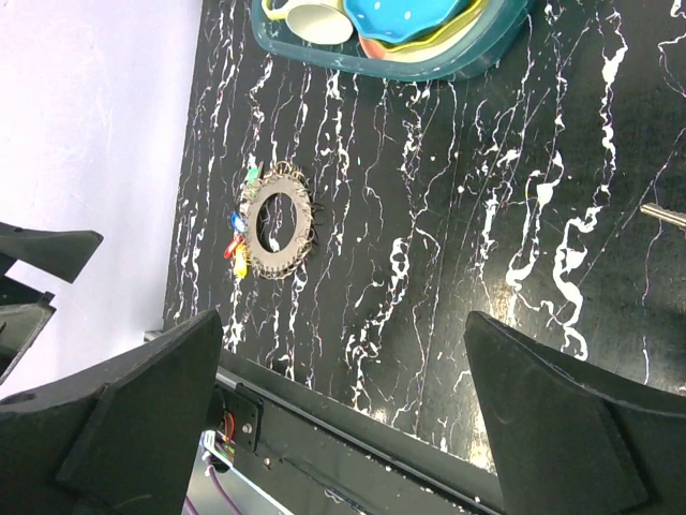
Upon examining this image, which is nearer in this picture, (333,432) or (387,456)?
(387,456)

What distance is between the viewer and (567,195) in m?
0.348

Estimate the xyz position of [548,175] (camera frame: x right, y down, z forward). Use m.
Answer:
(0.173, -0.075, 0.359)

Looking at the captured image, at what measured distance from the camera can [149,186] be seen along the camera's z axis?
0.826 metres

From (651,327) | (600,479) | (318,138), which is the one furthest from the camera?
(318,138)

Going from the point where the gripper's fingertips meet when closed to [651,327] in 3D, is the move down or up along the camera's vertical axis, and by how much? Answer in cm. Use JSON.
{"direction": "down", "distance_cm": 2.9}

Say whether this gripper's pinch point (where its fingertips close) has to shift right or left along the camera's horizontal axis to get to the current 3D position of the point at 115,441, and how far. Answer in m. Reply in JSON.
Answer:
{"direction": "left", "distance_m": 0.042}

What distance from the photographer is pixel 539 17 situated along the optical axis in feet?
1.223

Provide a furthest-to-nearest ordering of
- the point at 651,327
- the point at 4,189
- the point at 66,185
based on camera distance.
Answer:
the point at 66,185 > the point at 4,189 > the point at 651,327

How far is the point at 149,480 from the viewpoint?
93mm

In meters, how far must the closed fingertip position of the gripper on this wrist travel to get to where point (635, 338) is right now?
0.272

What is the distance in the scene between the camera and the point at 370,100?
1.639ft

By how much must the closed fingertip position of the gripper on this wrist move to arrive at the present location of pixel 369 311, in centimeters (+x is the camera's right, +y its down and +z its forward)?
(2.7, 3.7, 33.0)

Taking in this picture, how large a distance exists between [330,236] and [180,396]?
42.4 centimetres

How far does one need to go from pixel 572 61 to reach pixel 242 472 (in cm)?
64.1

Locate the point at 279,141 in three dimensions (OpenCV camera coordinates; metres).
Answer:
(-0.099, -0.176, 0.611)

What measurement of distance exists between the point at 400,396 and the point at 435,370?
0.053 metres

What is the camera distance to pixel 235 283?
2.166ft

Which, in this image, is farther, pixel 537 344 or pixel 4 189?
pixel 4 189

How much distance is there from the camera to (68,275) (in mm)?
406

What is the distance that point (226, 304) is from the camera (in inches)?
26.49

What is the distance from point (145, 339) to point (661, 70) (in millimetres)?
905

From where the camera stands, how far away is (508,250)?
0.378 metres

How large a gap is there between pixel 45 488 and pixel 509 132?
40.6cm

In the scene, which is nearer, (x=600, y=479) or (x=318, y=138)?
(x=600, y=479)

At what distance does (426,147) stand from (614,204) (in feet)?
0.620

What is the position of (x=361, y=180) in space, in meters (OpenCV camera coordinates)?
(0.017, -0.097, 0.500)
